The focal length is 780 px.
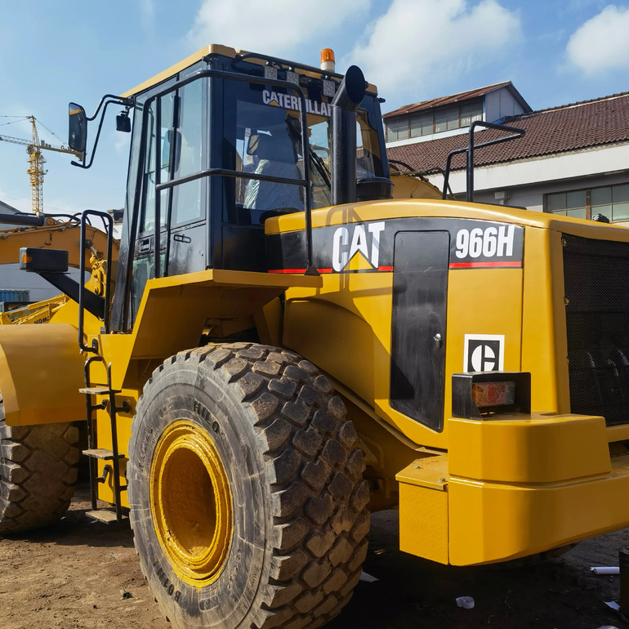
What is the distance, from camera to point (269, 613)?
3.22m

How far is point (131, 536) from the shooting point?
5701 millimetres

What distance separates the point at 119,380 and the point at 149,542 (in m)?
1.25

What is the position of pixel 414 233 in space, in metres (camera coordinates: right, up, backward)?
(0.47, 0.38, -3.69)

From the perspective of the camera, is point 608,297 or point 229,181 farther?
point 229,181

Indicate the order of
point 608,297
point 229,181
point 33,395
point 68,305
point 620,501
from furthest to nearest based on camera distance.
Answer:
point 68,305
point 33,395
point 229,181
point 608,297
point 620,501

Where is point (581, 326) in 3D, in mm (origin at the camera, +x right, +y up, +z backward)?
(1197, -53, -3477)

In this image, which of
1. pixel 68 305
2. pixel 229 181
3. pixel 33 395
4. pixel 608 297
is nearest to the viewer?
pixel 608 297

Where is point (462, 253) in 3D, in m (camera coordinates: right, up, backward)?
(0.67, 0.27, -3.50)

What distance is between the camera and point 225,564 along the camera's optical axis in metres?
3.50

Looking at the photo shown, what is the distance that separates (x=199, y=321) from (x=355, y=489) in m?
1.59

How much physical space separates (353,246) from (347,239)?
0.18 feet

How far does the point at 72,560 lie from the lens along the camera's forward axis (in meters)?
5.13

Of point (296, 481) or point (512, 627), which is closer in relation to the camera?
point (296, 481)

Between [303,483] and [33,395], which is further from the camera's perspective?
[33,395]

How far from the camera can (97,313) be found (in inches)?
221

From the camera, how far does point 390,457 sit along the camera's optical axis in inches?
149

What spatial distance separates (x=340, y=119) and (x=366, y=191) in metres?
0.95

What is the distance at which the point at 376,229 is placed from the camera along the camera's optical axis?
151 inches

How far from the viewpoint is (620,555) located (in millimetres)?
4139

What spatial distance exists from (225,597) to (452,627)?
4.07 feet

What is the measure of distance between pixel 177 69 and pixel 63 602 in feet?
10.6

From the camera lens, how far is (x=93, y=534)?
228 inches
